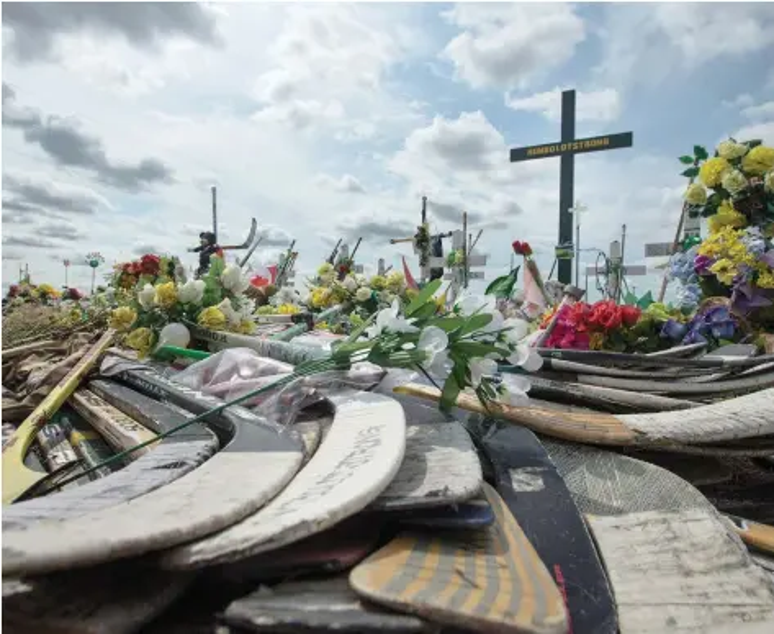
The distance from the camera to the flower bouquet located at (x=184, y=307) is 2.09 meters.
The distance from the camera to the white flower located at (x=390, y=321) is 1.26 meters.
